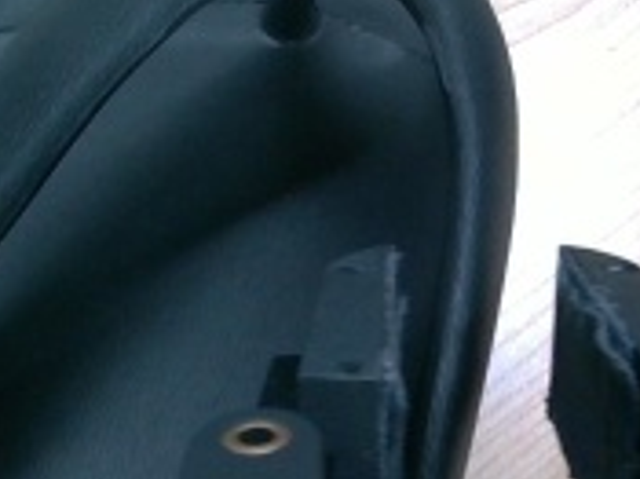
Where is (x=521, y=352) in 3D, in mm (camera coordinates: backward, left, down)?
(-153, -40, 22)

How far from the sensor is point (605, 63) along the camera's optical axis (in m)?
0.19

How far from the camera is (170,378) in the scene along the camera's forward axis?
12.6cm

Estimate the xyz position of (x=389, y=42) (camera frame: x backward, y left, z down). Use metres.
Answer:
(-0.165, -0.015, -0.040)

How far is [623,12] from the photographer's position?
0.651 feet

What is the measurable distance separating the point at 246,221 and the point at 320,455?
0.08m

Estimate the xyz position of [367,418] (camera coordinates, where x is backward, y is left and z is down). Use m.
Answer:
(-0.071, -0.004, 0.016)

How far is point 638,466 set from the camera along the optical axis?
0.07 m

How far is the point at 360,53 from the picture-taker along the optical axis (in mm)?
163

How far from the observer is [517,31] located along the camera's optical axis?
0.19m

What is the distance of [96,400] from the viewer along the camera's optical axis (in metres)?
0.12

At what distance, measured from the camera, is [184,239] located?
138 mm

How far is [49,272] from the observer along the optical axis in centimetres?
13.0
